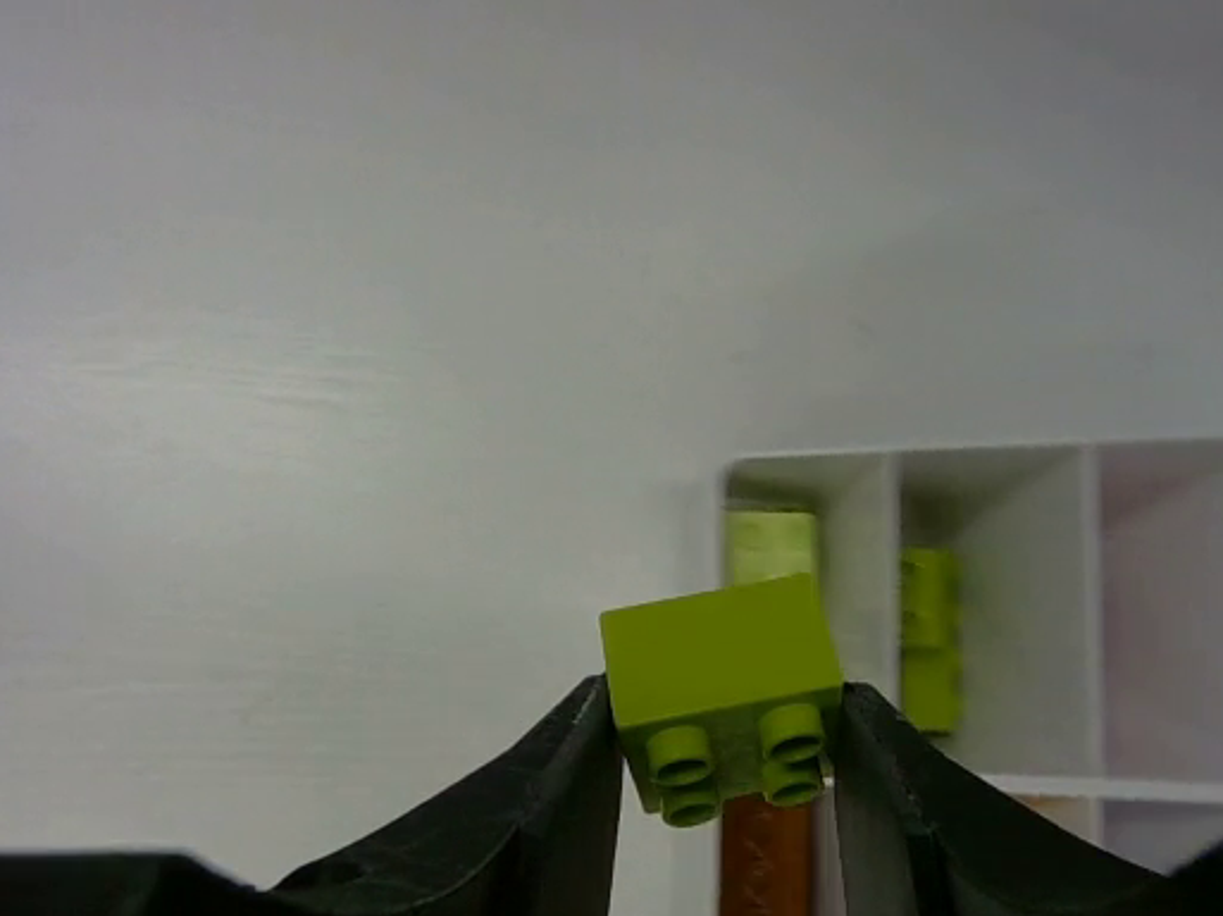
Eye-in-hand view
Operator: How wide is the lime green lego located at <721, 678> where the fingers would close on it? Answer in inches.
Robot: Around 1.2in.
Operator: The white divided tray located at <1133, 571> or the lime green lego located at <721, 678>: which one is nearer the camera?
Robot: The lime green lego.
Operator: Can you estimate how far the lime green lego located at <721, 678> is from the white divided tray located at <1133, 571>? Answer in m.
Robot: Around 0.247m.
